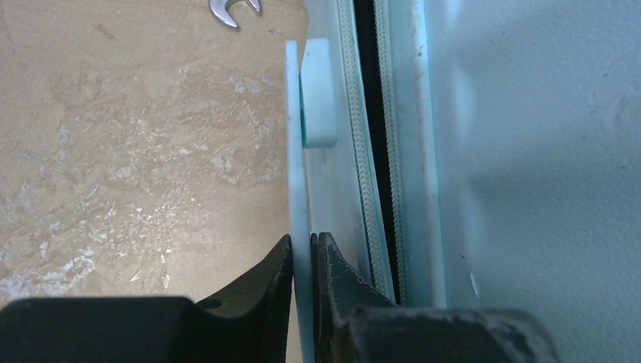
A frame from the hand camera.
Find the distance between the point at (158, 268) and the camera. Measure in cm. Close to 20.5cm.
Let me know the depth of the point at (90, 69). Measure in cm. It's roughly 20.1cm from the lens.
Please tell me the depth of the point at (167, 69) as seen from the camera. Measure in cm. That's 21.0cm.
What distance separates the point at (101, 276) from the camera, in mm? Close to 198mm.
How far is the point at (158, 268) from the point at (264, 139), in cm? Around 10.7cm.
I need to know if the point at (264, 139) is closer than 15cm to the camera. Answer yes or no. no
